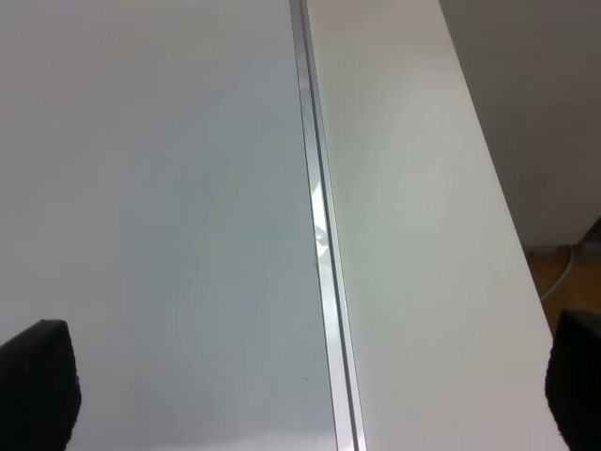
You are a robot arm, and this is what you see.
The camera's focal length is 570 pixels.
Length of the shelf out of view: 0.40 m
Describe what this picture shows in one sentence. A close view of a smooth, pale grey-white surface split by a shiny metallic strip, with dark gripper fingers at the lower left and right edges and a bit of brown floor with a pale cable at the right.
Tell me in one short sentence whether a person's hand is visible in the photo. No, there is no person's hand visible.
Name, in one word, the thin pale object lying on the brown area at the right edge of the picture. Cable
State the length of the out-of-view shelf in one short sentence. The shelf is 0.40 m long.
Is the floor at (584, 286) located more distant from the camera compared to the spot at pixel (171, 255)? Yes
